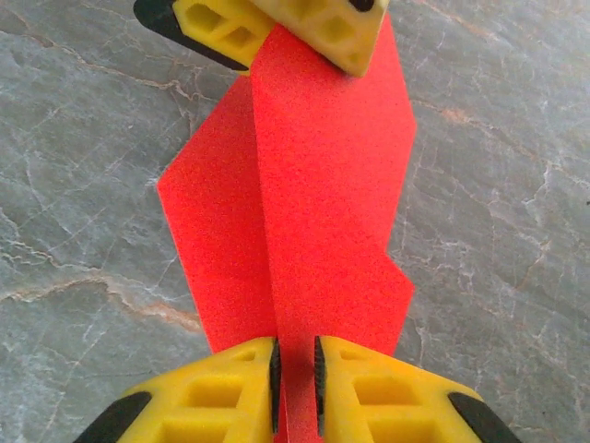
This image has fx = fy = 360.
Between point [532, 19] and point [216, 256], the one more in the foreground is point [216, 256].
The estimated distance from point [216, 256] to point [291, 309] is 4.1 centimetres.
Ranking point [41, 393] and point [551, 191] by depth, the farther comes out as point [551, 191].
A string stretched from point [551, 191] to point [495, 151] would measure 3.7 centimetres.
